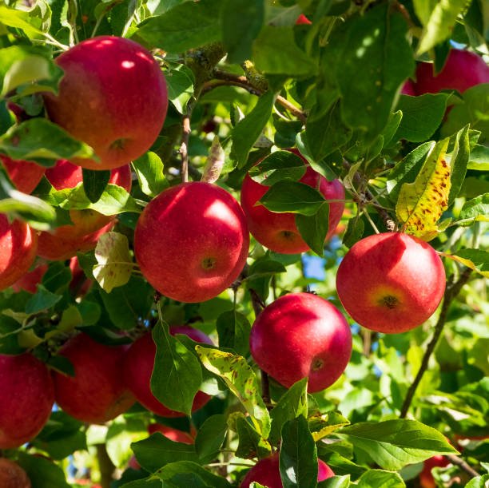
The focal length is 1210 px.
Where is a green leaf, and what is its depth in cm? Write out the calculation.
Pixel: (378, 61)
Edges: (362, 128), (386, 4)
Size in pixels = sqrt((386 - 362)^2 + (128 - 4)^2) = 126 px
Real size: about 6.4 cm
Distance = focal length * real size / size in pixels = 1210 * 6.4 / 126 = 61.5 cm
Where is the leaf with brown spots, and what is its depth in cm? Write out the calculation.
Pixel: (426, 195)
Edges: (413, 235), (447, 138)
Size in pixels = sqrt((447 - 413)^2 + (235 - 138)^2) = 103 px
Real size: about 6.4 cm
Distance = focal length * real size / size in pixels = 1210 * 6.4 / 103 = 75.2 cm
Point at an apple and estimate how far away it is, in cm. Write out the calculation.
Pixel: (109, 100)
Edges: (100, 36), (121, 165)
Size in pixels = sqrt((121 - 100)^2 + (165 - 36)^2) = 131 px
Real size: about 7.3 cm
Distance = focal length * real size / size in pixels = 1210 * 7.3 / 131 = 67.4 cm
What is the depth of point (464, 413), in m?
1.064
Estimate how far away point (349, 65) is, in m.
0.613
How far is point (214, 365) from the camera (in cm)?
75.7
